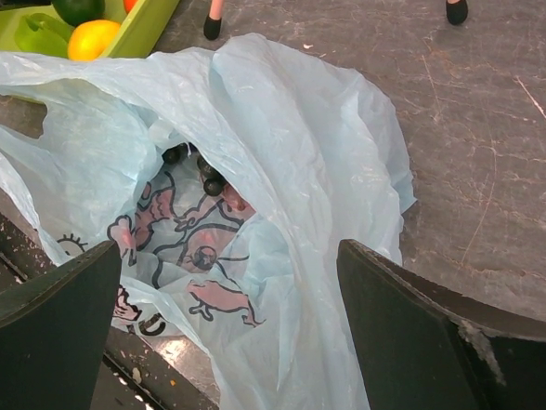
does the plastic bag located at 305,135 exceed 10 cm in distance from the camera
Yes
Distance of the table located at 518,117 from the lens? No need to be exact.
~40 cm
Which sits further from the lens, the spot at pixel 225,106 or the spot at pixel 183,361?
The spot at pixel 183,361
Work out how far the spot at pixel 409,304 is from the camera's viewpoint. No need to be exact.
~9 cm
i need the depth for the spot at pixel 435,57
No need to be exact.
~43 cm
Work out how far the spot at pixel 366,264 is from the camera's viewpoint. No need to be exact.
~12 cm
